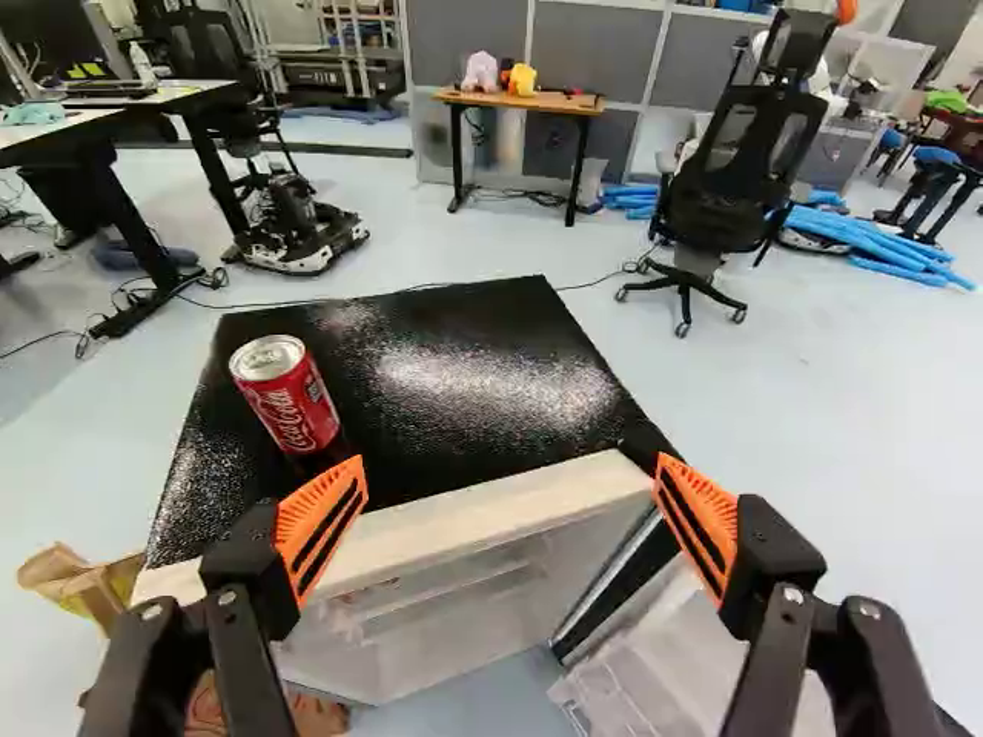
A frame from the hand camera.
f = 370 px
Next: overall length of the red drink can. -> 0.11 m
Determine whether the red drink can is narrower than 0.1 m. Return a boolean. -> true
